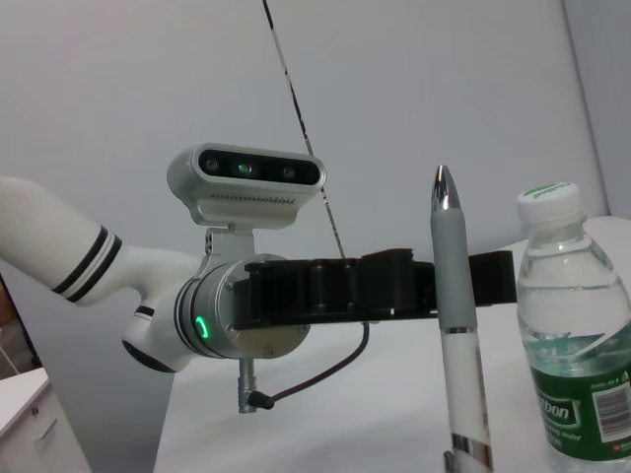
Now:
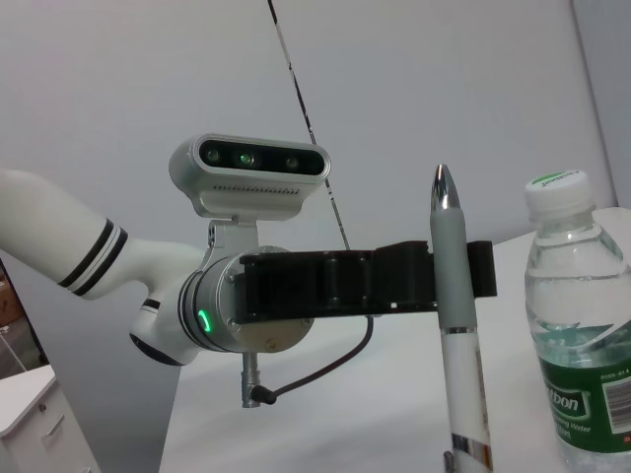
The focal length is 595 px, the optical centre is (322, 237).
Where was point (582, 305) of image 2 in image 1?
[572, 315]
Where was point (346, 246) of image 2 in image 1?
[341, 253]
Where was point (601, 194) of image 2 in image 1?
[594, 203]
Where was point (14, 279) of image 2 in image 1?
[8, 283]
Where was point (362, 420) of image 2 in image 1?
[355, 426]
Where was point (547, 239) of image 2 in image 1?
[539, 250]
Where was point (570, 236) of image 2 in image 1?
[561, 246]
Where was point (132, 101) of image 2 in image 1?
[129, 107]
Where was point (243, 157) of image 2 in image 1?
[240, 166]
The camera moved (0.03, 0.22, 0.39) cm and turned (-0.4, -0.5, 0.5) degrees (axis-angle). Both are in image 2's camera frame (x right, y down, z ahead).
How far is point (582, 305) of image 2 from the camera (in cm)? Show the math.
In image 1: (572, 315)
Lens distortion: small
Corrected for the turn = (572, 315) rotated by (0.4, 0.5, -0.5) degrees = (579, 309)
Shift in y = 309 - 305 = 4 px, too small to triangulate
Estimated depth ≈ 31.0 cm
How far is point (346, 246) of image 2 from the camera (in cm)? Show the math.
In image 1: (341, 253)
Lens distortion: small
Corrected for the turn = (341, 253) rotated by (0.4, 0.5, -0.5) degrees = (346, 249)
Shift in y = 249 - 246 = 3 px, too small to triangulate
Estimated depth ≈ 81.2 cm
